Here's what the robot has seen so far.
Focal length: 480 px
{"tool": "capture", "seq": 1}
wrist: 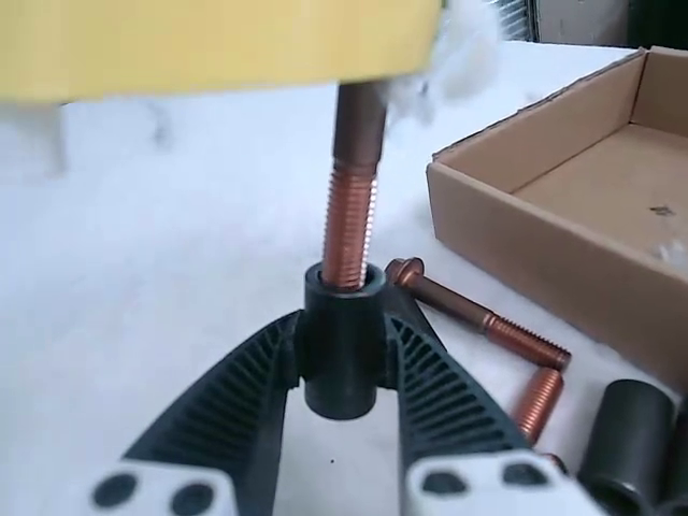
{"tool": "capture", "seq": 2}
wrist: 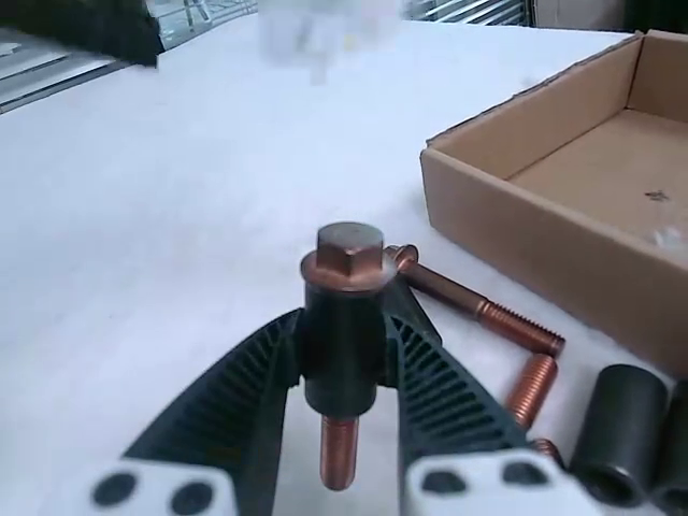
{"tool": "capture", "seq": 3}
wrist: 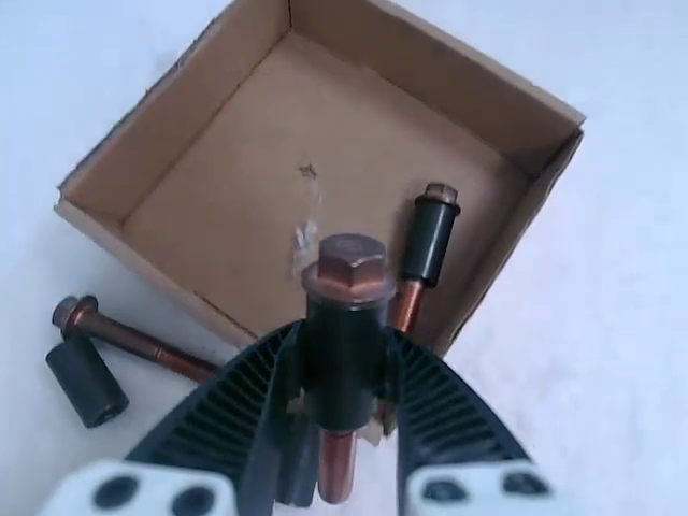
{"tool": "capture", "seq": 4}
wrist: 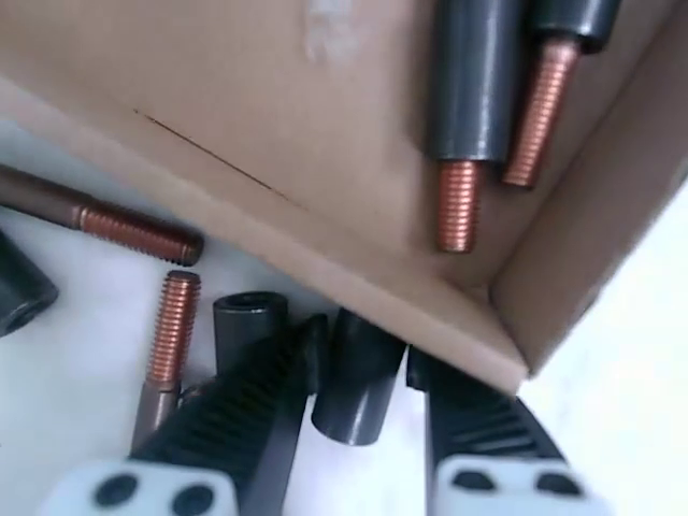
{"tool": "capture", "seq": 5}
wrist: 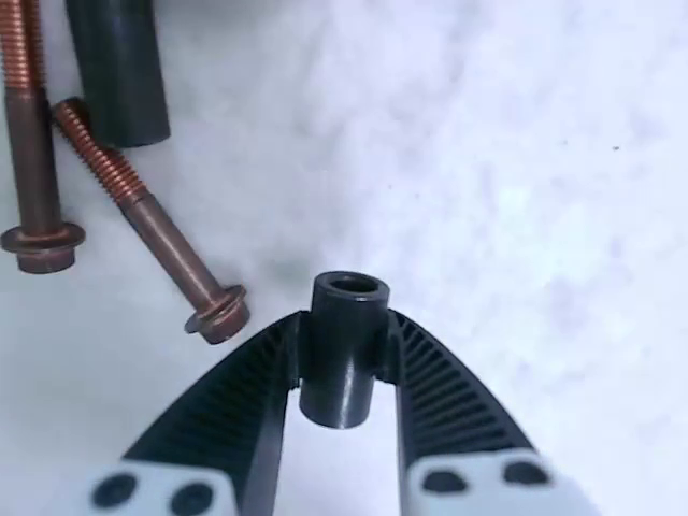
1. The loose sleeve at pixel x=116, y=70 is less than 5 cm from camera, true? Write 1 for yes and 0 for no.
0
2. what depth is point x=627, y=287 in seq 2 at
14.6 cm
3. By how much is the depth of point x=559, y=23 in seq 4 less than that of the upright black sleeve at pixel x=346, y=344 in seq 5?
2.5 cm
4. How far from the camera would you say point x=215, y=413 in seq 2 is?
9.1 cm
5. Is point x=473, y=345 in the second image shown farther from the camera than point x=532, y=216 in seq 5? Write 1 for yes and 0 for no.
1
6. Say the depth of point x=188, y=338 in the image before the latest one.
12.0 cm
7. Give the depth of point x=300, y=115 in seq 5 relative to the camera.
12.3 cm
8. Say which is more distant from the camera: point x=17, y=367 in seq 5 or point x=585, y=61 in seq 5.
point x=17, y=367 in seq 5
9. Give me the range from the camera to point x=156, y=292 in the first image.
22.3 cm
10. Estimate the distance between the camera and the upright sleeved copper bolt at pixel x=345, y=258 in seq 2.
9.9 cm
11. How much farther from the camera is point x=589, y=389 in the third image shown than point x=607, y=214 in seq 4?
12.1 cm
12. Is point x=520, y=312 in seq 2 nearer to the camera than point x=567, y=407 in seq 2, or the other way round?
point x=567, y=407 in seq 2
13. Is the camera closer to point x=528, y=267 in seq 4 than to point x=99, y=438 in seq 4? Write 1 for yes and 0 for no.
1
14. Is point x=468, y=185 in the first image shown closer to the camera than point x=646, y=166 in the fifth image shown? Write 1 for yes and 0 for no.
0
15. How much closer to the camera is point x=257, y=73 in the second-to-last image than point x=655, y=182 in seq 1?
12.7 cm
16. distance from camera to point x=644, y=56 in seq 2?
26.0 cm
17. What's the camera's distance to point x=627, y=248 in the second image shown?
13.9 cm
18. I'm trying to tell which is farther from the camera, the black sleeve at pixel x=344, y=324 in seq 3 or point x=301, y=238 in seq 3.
point x=301, y=238 in seq 3
